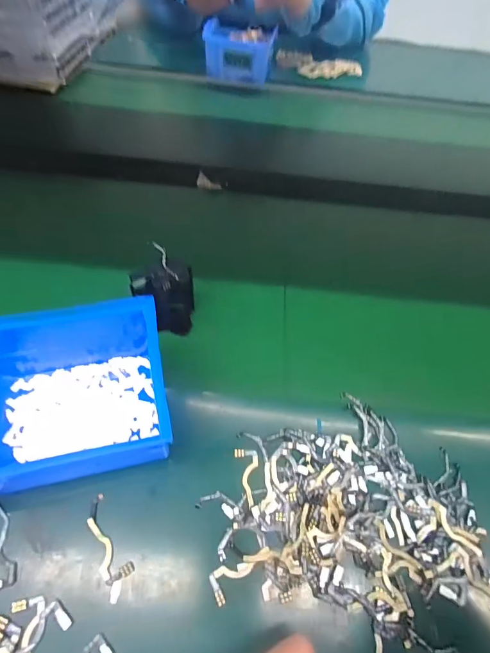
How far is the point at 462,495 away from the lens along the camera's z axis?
27.1 cm

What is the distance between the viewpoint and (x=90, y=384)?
294 millimetres

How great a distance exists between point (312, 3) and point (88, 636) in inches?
37.10

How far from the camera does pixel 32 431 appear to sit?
0.27 m

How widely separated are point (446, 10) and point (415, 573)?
8.280ft

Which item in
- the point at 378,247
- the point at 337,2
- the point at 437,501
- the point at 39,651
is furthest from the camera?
the point at 337,2

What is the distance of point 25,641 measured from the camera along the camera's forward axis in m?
0.21

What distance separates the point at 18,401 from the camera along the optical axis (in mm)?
280

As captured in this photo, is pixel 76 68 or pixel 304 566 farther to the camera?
pixel 76 68

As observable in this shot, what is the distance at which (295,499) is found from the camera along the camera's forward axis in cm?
25.7

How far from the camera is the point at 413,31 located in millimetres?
1942

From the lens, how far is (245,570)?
23.5cm

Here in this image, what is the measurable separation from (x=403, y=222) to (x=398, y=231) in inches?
0.50

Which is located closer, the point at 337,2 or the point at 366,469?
the point at 366,469

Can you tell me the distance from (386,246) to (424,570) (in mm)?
405

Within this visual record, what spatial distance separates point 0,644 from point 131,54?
1.07 meters

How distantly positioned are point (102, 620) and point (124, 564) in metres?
0.03

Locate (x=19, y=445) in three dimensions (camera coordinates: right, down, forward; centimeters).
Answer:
(-16.5, 8.7, 26.5)

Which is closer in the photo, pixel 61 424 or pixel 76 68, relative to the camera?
pixel 61 424

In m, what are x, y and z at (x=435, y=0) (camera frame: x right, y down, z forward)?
(0.963, -1.646, 1.829)

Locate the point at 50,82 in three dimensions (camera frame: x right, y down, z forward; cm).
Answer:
(-32.4, -40.7, 60.4)

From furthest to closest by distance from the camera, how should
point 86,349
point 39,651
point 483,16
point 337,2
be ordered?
point 483,16 → point 337,2 → point 86,349 → point 39,651

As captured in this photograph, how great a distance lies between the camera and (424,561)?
241 mm
